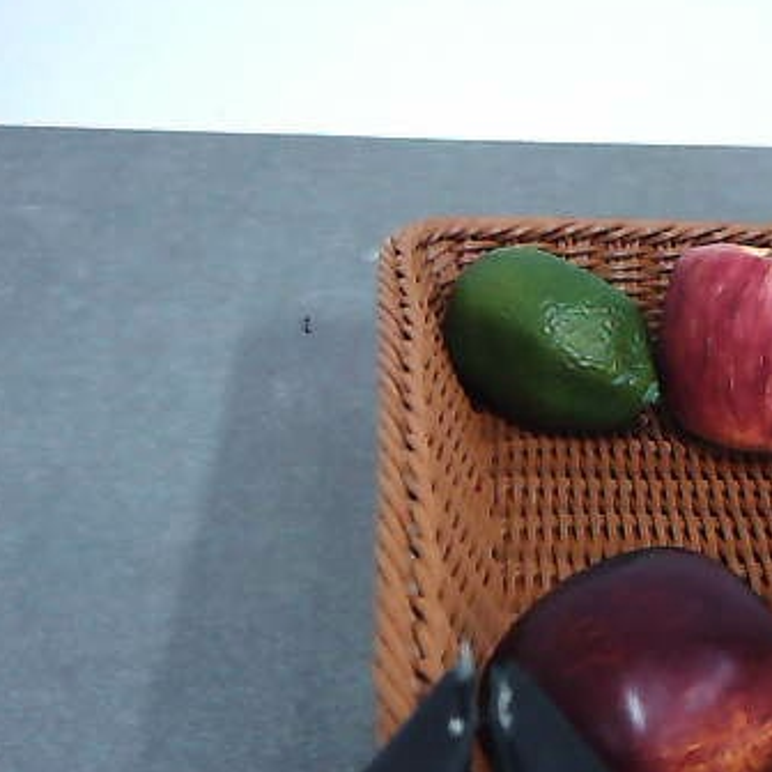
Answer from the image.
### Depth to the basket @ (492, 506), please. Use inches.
13.3 inches

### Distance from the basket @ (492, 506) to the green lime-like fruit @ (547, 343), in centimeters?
5.9 centimeters

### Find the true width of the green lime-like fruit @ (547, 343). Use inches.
3.2 inches

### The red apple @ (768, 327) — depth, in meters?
0.331 meters

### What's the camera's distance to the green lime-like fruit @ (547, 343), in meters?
0.350 meters

